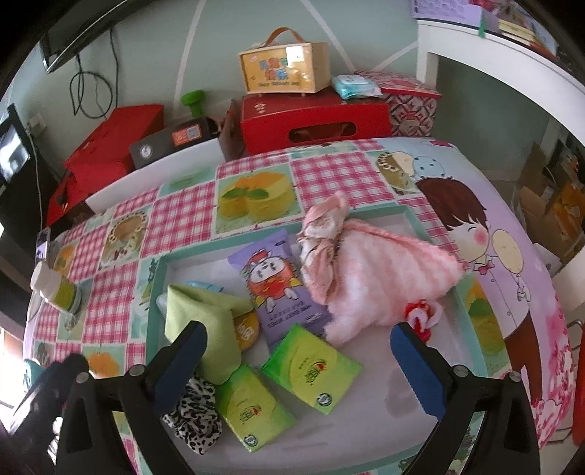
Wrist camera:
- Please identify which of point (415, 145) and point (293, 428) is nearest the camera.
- Point (293, 428).
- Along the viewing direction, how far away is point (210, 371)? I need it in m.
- 0.153 m.
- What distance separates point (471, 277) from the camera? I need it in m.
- 0.197 m.
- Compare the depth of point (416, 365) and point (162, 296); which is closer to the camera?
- Point (416, 365).
